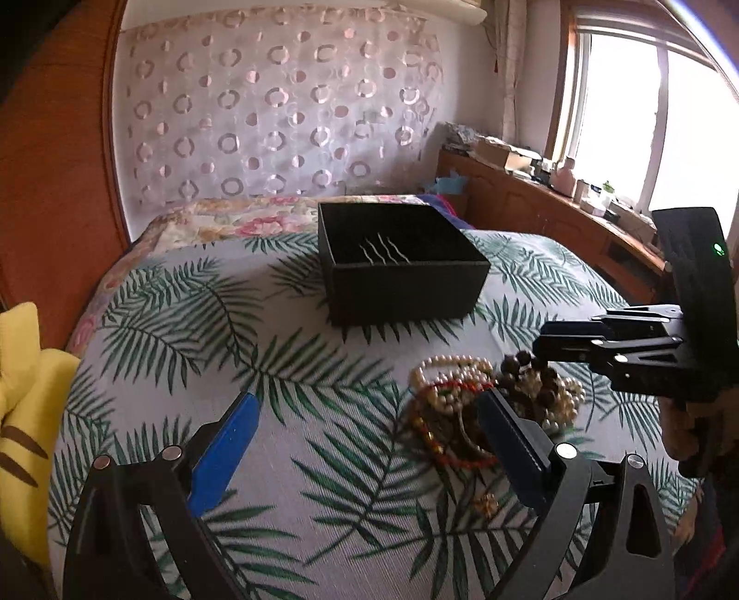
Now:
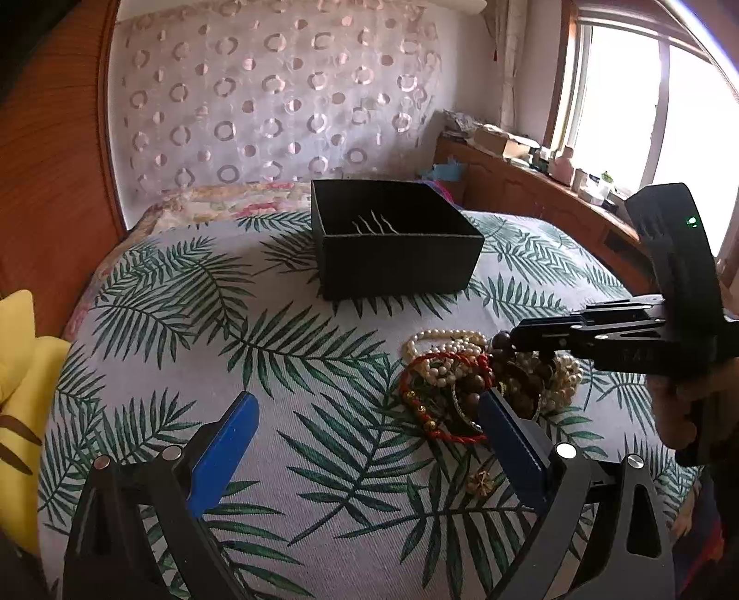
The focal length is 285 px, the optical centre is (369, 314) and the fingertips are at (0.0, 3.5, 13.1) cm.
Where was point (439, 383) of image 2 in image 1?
[446, 410]
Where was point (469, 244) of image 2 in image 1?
[475, 271]
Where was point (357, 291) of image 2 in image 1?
[365, 319]
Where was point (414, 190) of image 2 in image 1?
[421, 214]
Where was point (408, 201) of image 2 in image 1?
[415, 226]
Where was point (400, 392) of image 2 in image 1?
[409, 419]
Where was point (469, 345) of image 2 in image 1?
[475, 372]
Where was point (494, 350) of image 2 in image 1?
[501, 374]
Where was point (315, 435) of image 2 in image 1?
[327, 462]
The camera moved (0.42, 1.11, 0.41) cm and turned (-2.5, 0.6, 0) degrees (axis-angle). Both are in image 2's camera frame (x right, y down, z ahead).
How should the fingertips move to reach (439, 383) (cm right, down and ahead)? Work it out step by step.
Same point in image 1: (446, 410)
Lens distortion: too large to triangulate
Depth by eye ≈ 15.5 cm
Right of the camera ≈ 4.0 cm
Down from the camera ≈ 3.9 cm
Offset = (right, down, depth) - fingertips = (4.0, 3.9, 15.5) - (0.0, 3.5, 13.1) = (4.0, 0.4, 2.4) cm
Would the fingertips close on that exact spot? no
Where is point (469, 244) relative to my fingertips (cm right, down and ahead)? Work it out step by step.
Same point in image 1: (475, 271)
Lens distortion: too large to triangulate
Depth by eye ≈ 20.6 cm
Right of the camera ≈ 7.7 cm
Down from the camera ≈ -5.4 cm
Offset = (right, down, depth) - fingertips = (7.7, -5.4, 20.6) - (0.0, 3.5, 13.1) = (7.7, -8.9, 7.5) cm
Would the fingertips close on that exact spot? no
